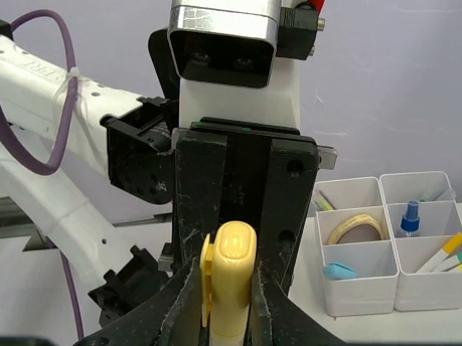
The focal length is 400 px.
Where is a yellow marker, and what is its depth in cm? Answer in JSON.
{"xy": [228, 257], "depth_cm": 12.1}
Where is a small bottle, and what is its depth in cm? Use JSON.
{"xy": [410, 226], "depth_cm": 52.5}
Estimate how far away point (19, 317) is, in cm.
63.0
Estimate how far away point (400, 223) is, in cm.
54.3
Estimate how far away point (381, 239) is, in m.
0.54
